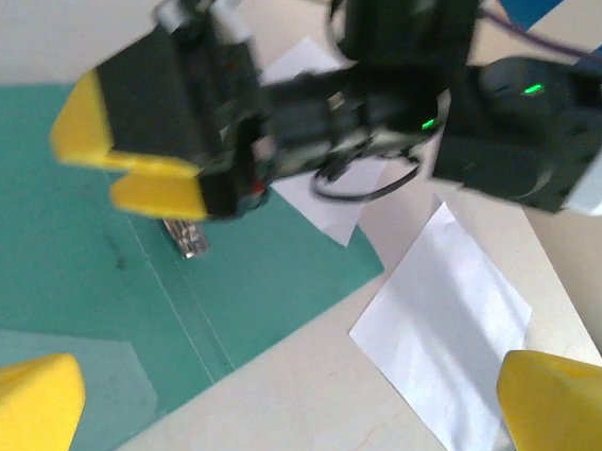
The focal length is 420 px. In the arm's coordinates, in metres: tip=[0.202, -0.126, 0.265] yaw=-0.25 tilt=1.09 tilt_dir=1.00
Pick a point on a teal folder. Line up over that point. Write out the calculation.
Teal folder: pixel (49, 271)
Spot straight below the gripper: (97, 440)
Offset right in the image: about -0.059 m
Offset up in the image: about 0.110 m
Image right, in the arm's axes = (cos(yaw), sin(yaw)) = (cos(-0.25), sin(-0.25)) = (0.969, -0.247)
Image up, in the arm's axes = (-sin(yaw), cos(yaw)) = (0.247, 0.969)
Move = offset right * image right + offset up * image up = -0.059 * (0.969, -0.247) + 0.110 * (0.247, 0.969) = (-0.030, 0.121) m
Goal = tip + move = (0.202, -0.126) + (-0.030, 0.121) = (0.172, -0.005) m
Length of the move = sqrt((-0.030)^2 + 0.121^2) = 0.125 m
Lined up already (within 0.02 m)? 0.125 >= 0.02, so no
